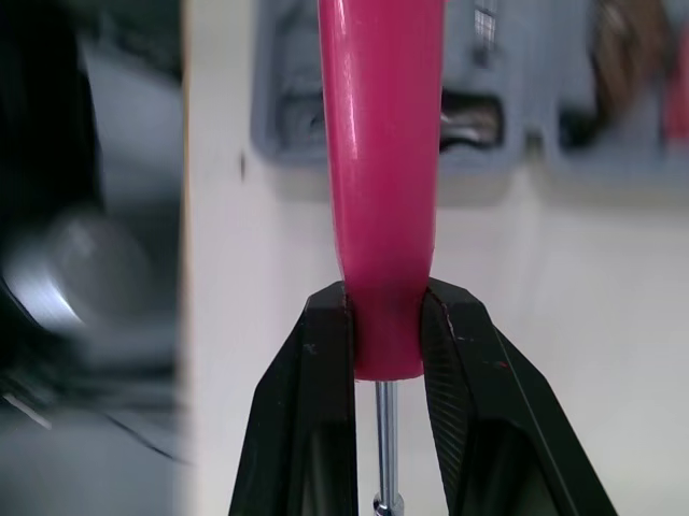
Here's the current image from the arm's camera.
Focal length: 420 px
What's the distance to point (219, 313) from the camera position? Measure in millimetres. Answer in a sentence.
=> The depth is 207 mm.
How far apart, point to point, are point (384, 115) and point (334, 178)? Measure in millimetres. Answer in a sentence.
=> The distance is about 16 mm.
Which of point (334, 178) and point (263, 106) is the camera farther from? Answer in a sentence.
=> It would be point (263, 106).
